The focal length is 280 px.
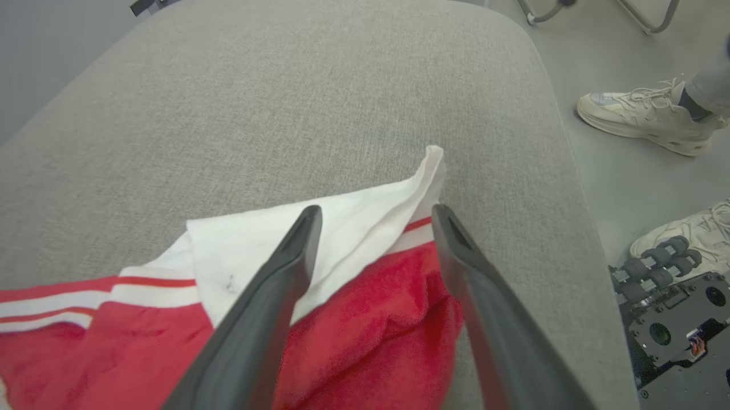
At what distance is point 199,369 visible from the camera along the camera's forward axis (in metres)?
0.05

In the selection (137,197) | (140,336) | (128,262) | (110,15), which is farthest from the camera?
(110,15)

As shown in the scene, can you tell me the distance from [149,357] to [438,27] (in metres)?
0.34

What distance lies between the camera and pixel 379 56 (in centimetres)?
25.3

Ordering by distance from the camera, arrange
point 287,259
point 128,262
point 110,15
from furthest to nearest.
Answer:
point 110,15 → point 128,262 → point 287,259

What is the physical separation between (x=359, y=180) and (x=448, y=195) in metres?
0.06

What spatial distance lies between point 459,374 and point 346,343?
0.06 meters

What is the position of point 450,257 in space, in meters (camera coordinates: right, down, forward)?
(0.025, 0.018, 0.082)

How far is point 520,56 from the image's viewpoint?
26.5 cm

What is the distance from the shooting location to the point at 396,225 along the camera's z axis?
0.443 feet

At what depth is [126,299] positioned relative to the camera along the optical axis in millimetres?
109

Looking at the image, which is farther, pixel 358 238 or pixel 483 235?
pixel 483 235

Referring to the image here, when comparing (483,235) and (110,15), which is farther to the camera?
(110,15)

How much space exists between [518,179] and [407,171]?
75 millimetres

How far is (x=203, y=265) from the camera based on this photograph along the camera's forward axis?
4.69 inches

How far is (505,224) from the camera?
0.537ft

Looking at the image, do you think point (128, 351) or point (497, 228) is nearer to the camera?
point (128, 351)

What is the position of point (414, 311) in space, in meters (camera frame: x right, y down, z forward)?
(0.020, 0.047, 0.112)

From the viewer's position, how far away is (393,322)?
109mm

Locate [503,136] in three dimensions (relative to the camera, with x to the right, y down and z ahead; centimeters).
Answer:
(10.4, -4.4, 20.4)

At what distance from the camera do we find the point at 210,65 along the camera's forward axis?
0.25 meters

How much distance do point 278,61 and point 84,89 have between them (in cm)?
18.2

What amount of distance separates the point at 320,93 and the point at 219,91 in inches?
3.21
